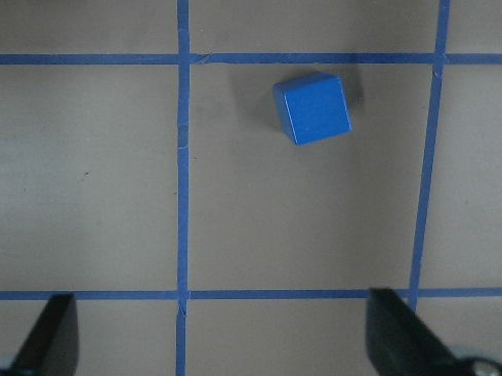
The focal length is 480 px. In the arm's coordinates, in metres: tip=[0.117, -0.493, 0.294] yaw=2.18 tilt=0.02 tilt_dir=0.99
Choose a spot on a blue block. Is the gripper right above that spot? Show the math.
Blue block: pixel (311, 107)
Going straight down, the gripper lands at: (194, 149)
Error right in the picture ≈ 0.098 m
Error up in the picture ≈ 0.043 m
Picture right, in the arm's axes = (cos(yaw), sin(yaw)) = (cos(2.18), sin(2.18)) = (-0.572, 0.820)
Picture up, in the arm's axes = (-sin(yaw), cos(yaw)) = (-0.820, -0.572)
Move = error right × picture right + error up × picture up = 0.098 × (-0.572, 0.820) + 0.043 × (-0.820, -0.572) = (-0.091, 0.056) m
New position = tip + move = (0.117, -0.493) + (-0.091, 0.056) = (0.026, -0.437) m
Distance to move = √((-0.091)² + 0.056²) = 0.107 m
Lined up (within 0.02 m)? 0.107 ≥ 0.02, so no
